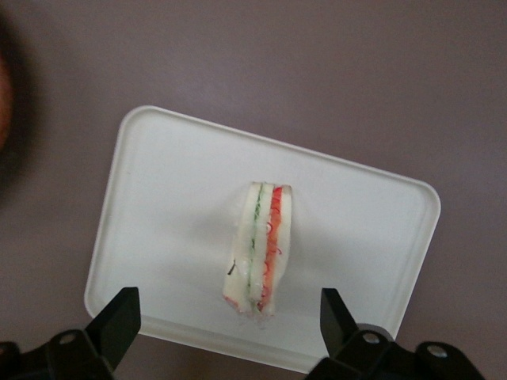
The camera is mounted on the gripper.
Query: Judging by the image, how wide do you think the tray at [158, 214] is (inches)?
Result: 10.6 in
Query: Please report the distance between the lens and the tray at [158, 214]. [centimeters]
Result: 35.9 cm
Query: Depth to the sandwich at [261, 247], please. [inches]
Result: 12.7 in
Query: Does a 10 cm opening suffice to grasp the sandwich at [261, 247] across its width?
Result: yes
